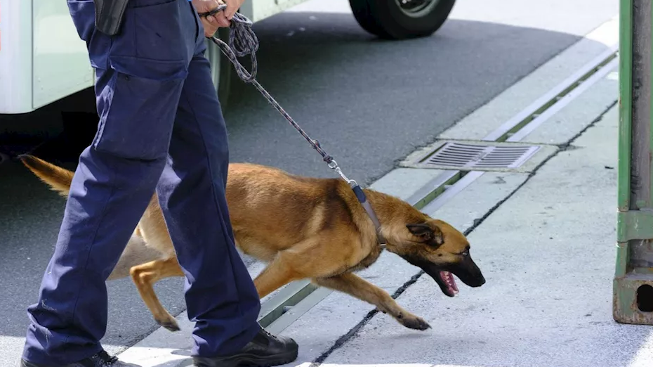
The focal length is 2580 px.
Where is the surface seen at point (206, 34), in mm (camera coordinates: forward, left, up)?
(8512, 395, 490)

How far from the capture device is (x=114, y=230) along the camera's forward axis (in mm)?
7611

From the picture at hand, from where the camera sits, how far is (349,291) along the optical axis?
9403 mm

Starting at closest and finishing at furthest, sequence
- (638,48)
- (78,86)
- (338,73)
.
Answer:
(638,48)
(78,86)
(338,73)

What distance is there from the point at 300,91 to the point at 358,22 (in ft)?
11.7

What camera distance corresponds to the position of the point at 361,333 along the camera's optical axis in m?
9.20

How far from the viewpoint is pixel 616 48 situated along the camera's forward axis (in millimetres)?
19464

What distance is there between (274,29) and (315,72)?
10.9 feet

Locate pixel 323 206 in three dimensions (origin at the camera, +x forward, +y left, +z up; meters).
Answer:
(9.24, 0.01, -0.08)

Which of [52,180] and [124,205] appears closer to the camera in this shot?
[124,205]

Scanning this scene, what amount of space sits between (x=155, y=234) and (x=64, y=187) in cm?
36

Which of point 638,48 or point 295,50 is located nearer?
point 638,48

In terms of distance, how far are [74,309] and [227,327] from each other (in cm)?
68

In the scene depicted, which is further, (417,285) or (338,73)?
(338,73)

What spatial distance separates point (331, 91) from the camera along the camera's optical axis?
17.1 m

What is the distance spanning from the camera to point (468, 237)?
1121 centimetres

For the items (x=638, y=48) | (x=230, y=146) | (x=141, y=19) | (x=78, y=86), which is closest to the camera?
(x=141, y=19)

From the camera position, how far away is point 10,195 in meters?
12.4

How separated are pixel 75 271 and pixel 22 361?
22.4 inches

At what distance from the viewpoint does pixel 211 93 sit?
8.14 metres

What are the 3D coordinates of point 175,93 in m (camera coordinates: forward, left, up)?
(7.54, 0.44, 0.26)

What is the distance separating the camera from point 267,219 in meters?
9.26

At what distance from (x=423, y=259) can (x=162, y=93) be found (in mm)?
2036
